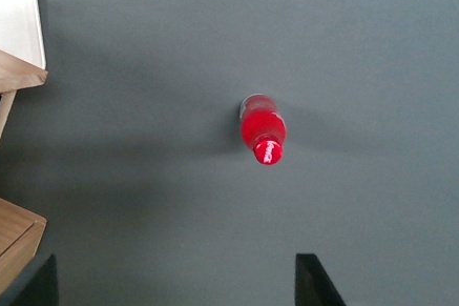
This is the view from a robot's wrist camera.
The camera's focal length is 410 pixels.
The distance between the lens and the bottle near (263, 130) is 422 millimetres.
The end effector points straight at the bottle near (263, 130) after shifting 77 millimetres to the right and 10 millimetres up.
